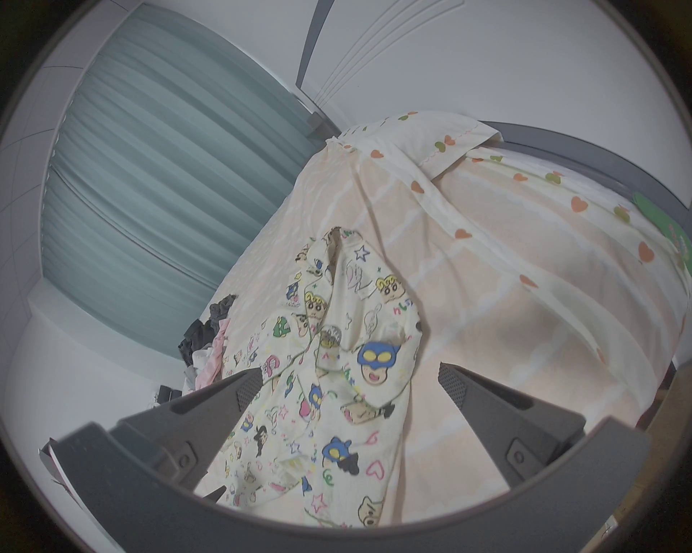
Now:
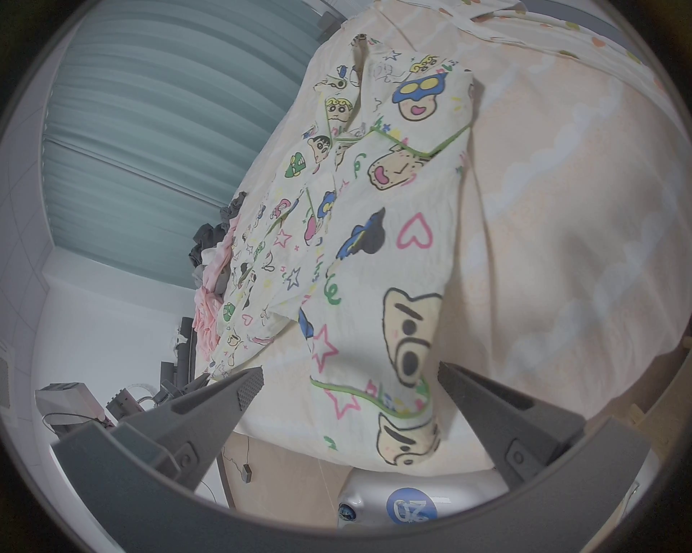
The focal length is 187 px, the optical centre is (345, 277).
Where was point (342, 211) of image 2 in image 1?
[323, 423]
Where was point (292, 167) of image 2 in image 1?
[278, 327]
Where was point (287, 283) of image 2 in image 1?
[290, 448]
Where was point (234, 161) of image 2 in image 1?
[224, 245]
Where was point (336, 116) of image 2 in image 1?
[314, 314]
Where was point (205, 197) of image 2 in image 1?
[193, 275]
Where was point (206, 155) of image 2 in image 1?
[198, 236]
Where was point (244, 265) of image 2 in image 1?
hidden
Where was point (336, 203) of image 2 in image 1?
[319, 411]
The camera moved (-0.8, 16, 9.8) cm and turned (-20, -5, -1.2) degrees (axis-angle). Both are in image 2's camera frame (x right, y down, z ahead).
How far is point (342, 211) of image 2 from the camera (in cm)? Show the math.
Match in image 1: (323, 423)
Lens distortion: too large to triangulate
Depth ≈ 15.2 cm
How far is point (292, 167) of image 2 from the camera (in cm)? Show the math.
Match in image 1: (278, 327)
Lens distortion: too large to triangulate
Depth ≈ 29.4 cm
